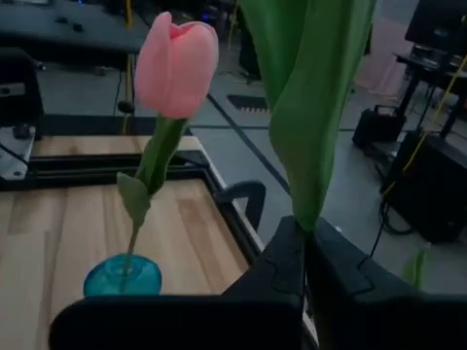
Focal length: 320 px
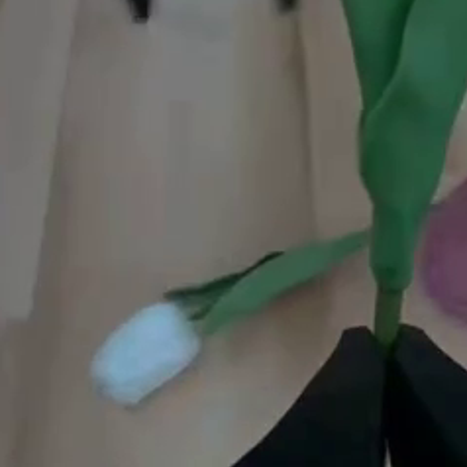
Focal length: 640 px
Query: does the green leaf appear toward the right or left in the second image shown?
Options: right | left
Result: right
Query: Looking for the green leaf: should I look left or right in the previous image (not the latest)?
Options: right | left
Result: left
